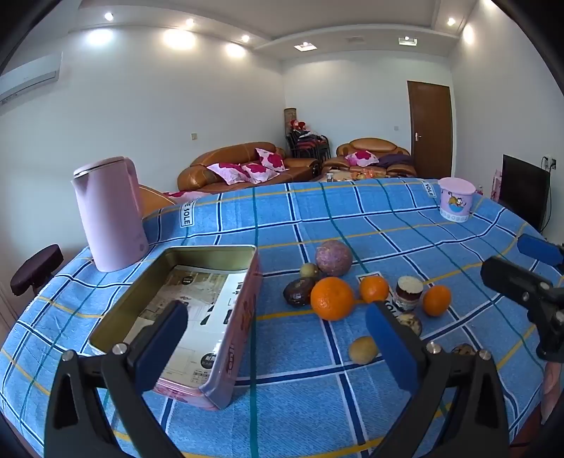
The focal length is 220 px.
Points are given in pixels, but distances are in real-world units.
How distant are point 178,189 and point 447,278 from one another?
267.6 cm

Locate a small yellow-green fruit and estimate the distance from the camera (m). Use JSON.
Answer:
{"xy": [363, 350], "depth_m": 0.158}

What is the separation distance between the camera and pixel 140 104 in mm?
1670

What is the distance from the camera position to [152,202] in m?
1.024

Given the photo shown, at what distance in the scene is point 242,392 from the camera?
0.152 meters

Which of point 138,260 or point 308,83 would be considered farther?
point 308,83

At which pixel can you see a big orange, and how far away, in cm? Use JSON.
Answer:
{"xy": [331, 298], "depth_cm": 20.3}

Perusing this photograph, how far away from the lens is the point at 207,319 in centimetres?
23.2

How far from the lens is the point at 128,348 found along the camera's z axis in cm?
6.1

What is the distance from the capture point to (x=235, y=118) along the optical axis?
9.700 feet

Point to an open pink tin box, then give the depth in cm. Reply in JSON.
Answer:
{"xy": [243, 317], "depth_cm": 20.3}

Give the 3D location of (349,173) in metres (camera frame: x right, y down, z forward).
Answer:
(0.811, -0.743, 2.205)

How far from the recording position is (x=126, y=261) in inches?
13.88

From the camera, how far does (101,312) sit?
0.775 feet

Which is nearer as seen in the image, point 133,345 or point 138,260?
point 133,345

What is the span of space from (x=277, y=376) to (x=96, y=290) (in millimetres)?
356

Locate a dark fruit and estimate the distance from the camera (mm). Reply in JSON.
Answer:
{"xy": [300, 291], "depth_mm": 235}

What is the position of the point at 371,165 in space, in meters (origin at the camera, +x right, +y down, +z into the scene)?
(1.498, -1.191, 3.008)

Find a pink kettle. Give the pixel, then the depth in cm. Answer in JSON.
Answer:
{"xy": [109, 215], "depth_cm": 31.3}

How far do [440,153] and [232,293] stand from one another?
451.8 cm

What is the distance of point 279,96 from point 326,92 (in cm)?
97.9

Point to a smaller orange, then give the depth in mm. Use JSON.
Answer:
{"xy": [374, 289], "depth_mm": 216}
